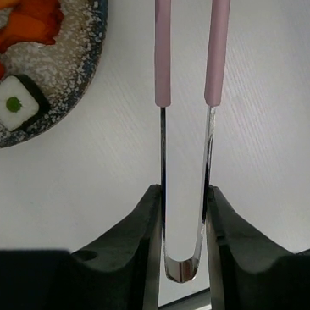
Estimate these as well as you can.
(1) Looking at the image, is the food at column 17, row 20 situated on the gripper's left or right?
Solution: left
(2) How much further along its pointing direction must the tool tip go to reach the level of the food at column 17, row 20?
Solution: The food at column 17, row 20: 6.9 in.
